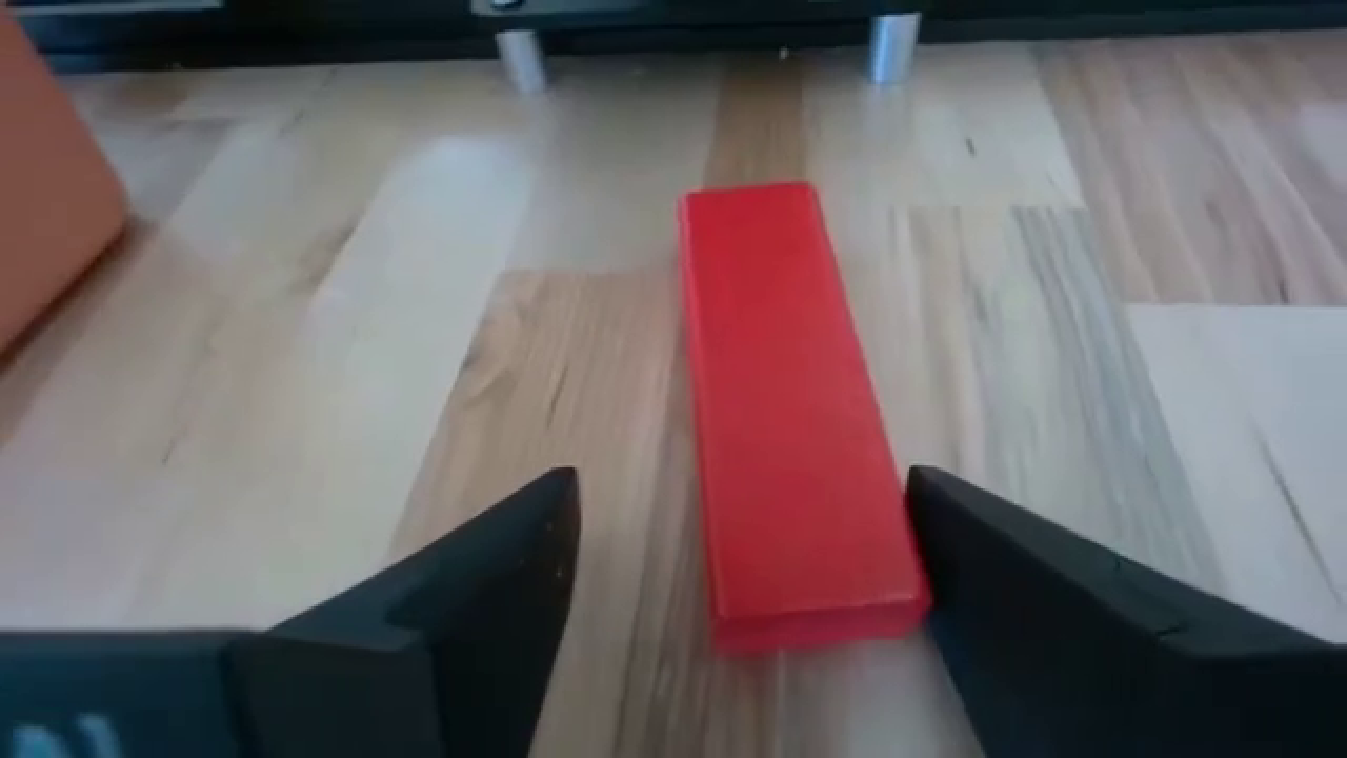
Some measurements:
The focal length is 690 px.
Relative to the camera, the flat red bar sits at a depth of 10.5 centimeters.
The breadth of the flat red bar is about 2.9 centimeters.
